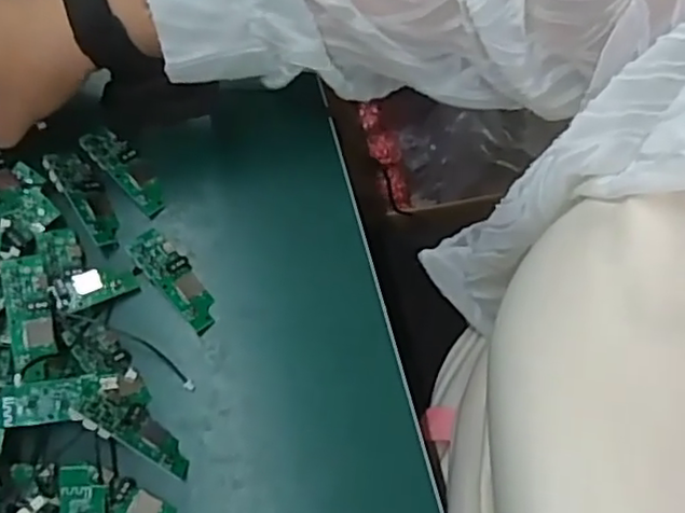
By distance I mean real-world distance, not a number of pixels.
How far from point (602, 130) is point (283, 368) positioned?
0.731 feet

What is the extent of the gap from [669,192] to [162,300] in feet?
0.939

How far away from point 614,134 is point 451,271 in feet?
0.875

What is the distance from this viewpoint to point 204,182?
450 millimetres

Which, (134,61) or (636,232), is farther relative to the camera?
(134,61)

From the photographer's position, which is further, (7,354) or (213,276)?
(213,276)

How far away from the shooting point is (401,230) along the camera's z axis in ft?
2.830

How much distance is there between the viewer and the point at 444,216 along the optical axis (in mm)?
861

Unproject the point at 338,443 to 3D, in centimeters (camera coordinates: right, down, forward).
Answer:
(-0.3, 10.8, 39.7)

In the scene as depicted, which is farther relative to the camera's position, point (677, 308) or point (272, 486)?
point (272, 486)

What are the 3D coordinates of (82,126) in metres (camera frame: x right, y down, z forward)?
(-0.170, -0.085, 0.447)

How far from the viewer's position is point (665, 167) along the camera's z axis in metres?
0.256

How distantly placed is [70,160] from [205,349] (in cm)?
15.4

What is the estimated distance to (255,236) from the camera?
0.441 metres

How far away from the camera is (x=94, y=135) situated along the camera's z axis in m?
0.446

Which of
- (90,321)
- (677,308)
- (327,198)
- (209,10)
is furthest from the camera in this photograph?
(327,198)

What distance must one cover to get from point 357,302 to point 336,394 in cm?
6.1

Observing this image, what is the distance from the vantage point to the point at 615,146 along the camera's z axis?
303 mm

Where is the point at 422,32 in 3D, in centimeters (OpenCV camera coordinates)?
(4.5, -12.6, 38.9)

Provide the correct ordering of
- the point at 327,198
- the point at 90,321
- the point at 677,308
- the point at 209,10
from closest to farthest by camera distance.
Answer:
1. the point at 677,308
2. the point at 209,10
3. the point at 90,321
4. the point at 327,198

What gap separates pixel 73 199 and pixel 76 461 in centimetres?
15.7

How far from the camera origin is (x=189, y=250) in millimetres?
432

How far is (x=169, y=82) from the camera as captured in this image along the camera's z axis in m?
0.393
